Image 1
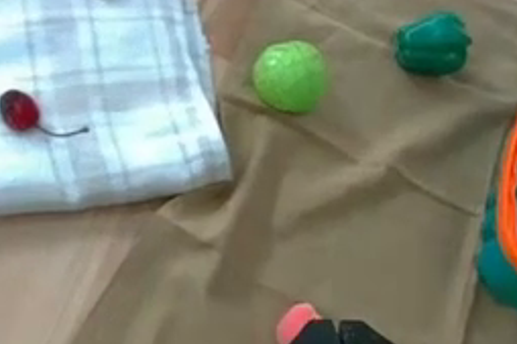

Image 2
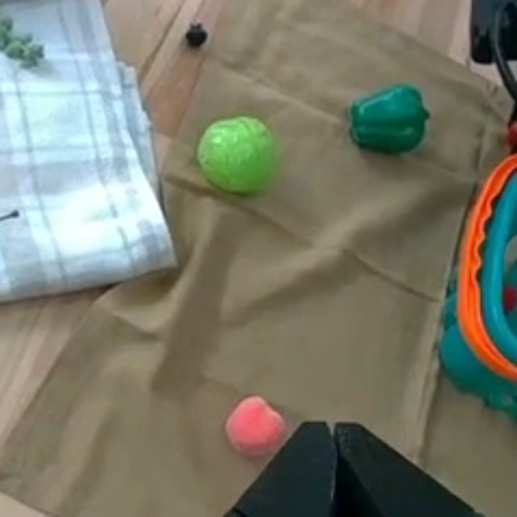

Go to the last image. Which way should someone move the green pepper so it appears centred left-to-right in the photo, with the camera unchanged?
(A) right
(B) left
(B)
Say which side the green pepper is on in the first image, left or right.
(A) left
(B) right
(B)
